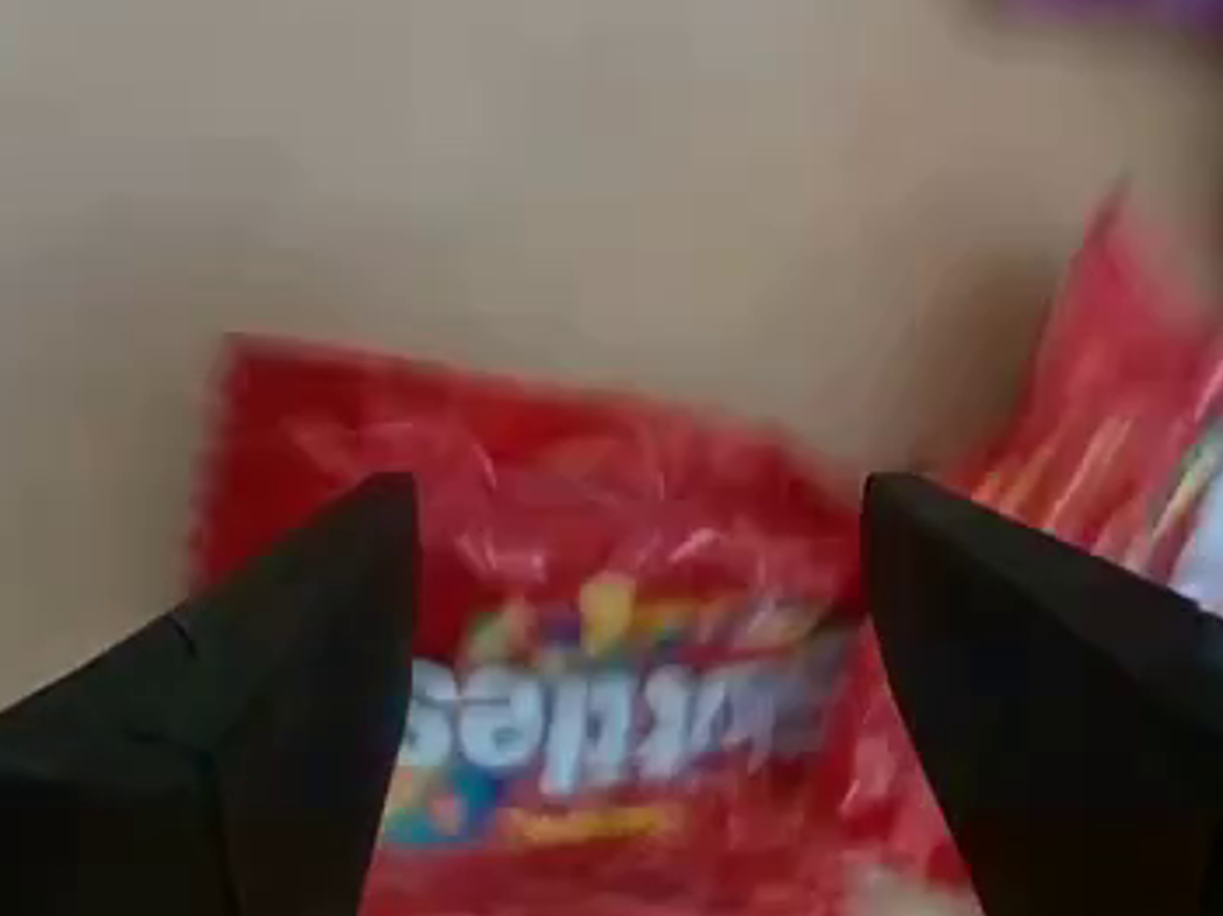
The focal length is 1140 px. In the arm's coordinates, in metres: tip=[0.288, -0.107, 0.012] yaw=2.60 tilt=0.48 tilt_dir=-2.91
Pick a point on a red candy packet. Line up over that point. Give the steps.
Red candy packet: pixel (560, 652)
Spot straight below the gripper: (595, 511)
Error right in the image ≈ -0.002 m
Error up in the image ≈ -0.015 m
Image right, in the arm's axes = (cos(yaw), sin(yaw)) = (cos(2.60), sin(2.60)) = (-0.857, 0.516)
Image up, in the arm's axes = (-sin(yaw), cos(yaw)) = (-0.516, -0.857)
Move = error right × image right + error up × image up = -0.002 × (-0.857, 0.516) + (-0.015) × (-0.516, -0.857) = (0.009, 0.012) m
New position = tip + move = (0.288, -0.107) + (0.009, 0.012) = (0.297, -0.095) m
Length of the move = √(0.009² + 0.012²) = 0.015 m
Lined up before moving (within 0.02 m)? 0.015 < 0.02, so yes
